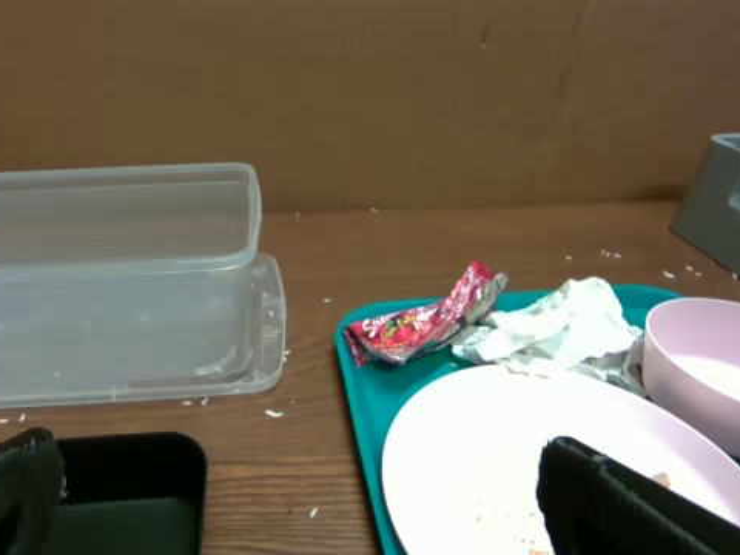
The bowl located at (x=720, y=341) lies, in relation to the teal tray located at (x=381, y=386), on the right side of it in the image.
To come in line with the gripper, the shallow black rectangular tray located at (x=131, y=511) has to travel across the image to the right.
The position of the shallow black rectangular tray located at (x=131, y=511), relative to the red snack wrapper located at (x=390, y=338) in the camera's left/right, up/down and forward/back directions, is 6 in left, 3 in down and 4 in back.
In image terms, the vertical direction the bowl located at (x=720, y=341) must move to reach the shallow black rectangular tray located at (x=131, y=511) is down.
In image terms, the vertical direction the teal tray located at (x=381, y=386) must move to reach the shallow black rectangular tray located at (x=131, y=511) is down.
